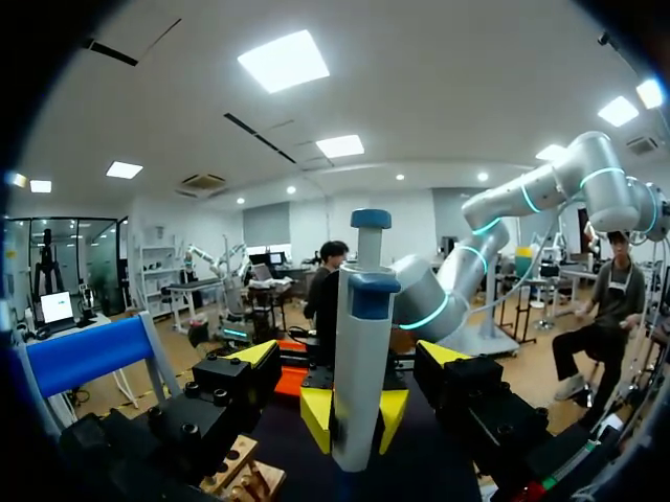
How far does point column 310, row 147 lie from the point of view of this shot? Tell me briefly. About 2.91m from the camera.
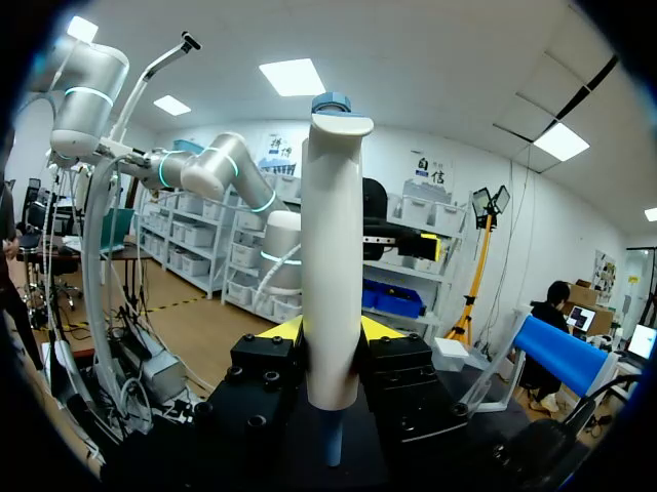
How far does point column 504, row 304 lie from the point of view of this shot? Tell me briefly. About 1.96m from the camera.
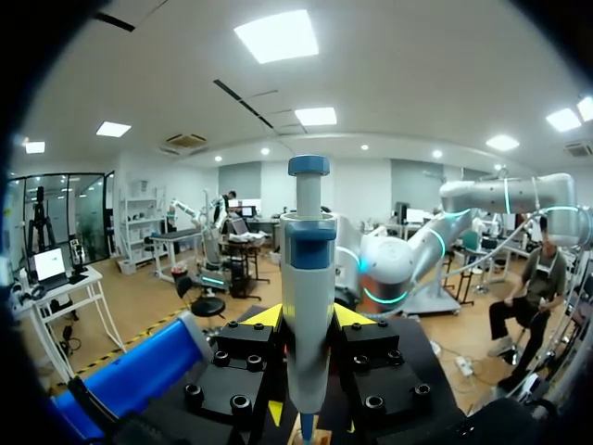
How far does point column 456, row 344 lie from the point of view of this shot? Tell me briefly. About 1.20m from the camera.
